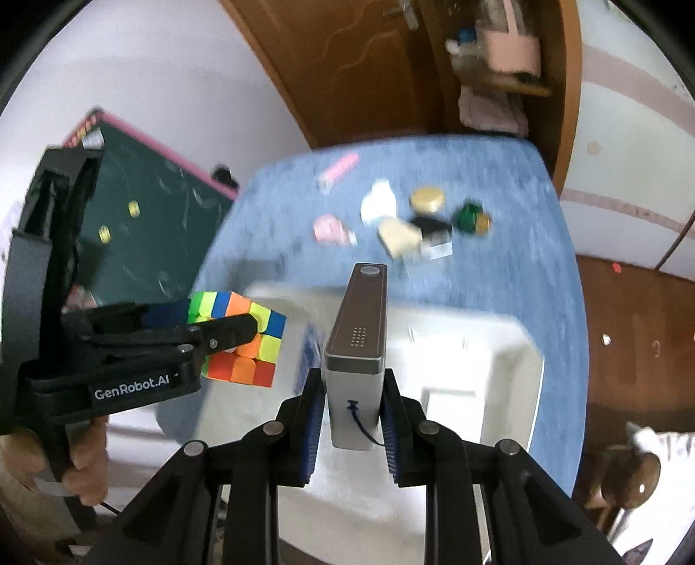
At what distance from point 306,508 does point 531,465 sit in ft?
0.938

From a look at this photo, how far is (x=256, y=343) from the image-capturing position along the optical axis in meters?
0.162

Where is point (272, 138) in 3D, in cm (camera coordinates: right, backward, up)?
(-40.0, -112.0, 84.9)

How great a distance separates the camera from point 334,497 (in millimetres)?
242

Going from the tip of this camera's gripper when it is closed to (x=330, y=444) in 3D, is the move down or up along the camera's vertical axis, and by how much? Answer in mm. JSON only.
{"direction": "down", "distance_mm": 117}

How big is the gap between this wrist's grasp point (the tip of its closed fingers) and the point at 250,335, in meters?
0.068

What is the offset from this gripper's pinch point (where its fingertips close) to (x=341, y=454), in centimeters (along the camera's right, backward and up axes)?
(-1.3, -13.3, -12.5)

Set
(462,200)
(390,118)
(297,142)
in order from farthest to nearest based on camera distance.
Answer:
1. (297,142)
2. (390,118)
3. (462,200)

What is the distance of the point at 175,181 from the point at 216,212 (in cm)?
15.6

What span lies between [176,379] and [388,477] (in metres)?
0.228

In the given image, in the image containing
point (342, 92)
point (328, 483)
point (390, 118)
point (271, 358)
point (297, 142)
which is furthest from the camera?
point (297, 142)

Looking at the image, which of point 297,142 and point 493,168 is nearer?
point 493,168

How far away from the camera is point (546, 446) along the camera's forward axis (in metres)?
0.190

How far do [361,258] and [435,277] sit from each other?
106 mm

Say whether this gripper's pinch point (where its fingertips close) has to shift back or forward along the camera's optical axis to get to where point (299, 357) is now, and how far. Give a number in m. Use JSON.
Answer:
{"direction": "forward", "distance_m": 0.141}

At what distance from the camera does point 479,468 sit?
0.198ft

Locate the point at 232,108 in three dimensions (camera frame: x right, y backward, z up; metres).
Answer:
(-0.517, -0.841, 0.861)

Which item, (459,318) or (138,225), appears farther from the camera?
(138,225)

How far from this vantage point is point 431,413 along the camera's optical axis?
22.4 centimetres

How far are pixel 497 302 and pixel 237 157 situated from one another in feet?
3.751

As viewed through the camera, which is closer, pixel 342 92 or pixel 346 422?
pixel 346 422

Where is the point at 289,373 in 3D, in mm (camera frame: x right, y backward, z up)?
(-63, -263, -67)

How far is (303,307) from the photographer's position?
0.286 m

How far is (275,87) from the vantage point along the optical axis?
1018 mm

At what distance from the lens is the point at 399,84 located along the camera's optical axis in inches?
36.51

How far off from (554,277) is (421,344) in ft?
0.618

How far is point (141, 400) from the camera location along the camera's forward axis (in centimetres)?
8.8
